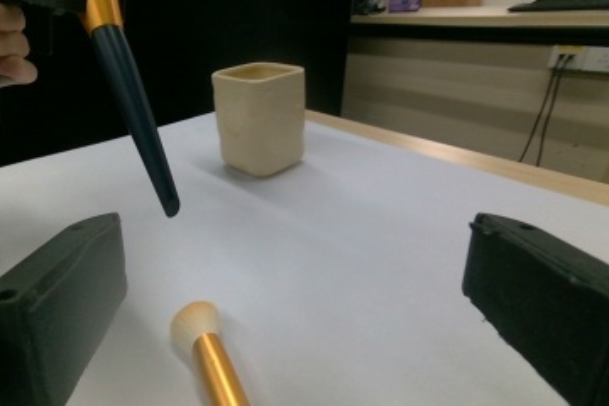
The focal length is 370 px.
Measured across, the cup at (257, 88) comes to 10 centimetres.
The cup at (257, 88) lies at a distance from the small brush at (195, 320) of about 23 centimetres.
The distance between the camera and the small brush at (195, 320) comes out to 21 centimetres.
